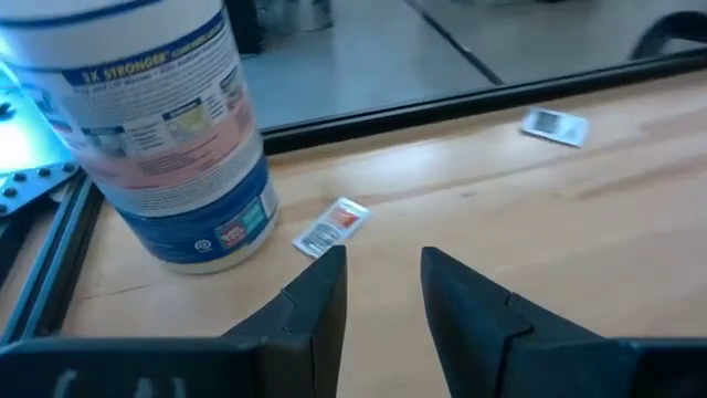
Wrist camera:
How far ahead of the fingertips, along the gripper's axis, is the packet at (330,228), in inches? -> 6.6
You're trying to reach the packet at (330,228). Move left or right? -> left
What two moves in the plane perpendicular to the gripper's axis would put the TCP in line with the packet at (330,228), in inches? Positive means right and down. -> (-1.2, 2.5)
